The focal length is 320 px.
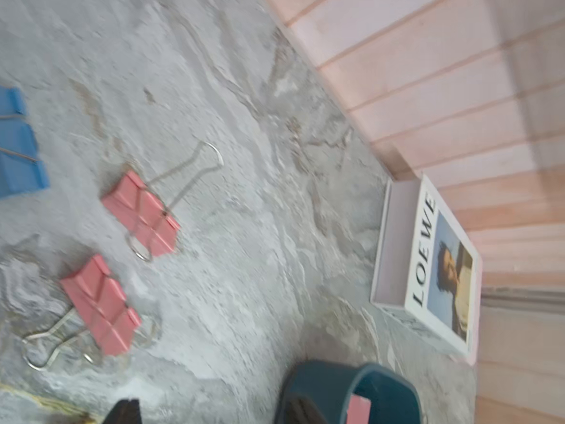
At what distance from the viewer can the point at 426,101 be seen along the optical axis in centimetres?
43.4

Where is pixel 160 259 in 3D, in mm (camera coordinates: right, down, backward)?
(-84, 31, -208)

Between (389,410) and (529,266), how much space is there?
51.6 centimetres

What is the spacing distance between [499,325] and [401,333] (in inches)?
18.47

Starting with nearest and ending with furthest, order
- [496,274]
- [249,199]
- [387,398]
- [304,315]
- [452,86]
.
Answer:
[249,199] < [304,315] < [387,398] < [452,86] < [496,274]

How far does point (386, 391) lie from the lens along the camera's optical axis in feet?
1.121

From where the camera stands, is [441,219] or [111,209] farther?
[441,219]

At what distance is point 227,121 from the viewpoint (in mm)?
266

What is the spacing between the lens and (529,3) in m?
0.334

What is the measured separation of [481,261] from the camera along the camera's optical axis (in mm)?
702

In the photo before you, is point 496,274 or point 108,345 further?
point 496,274

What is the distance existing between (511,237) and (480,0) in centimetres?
43.5

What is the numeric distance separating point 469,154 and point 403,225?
0.450 ft

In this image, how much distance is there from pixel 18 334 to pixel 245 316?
0.538ft

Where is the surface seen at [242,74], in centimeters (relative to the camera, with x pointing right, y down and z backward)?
(-3.7, -11.1, -28.3)

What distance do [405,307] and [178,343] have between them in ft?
0.927

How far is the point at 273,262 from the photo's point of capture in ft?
0.972

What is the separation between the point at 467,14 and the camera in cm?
34.7

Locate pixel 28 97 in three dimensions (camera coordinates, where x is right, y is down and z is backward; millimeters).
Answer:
(-137, -59, -152)

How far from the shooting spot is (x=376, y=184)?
46.3cm

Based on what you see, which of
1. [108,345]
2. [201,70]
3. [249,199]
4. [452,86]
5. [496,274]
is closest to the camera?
[108,345]

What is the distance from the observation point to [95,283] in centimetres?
15.8
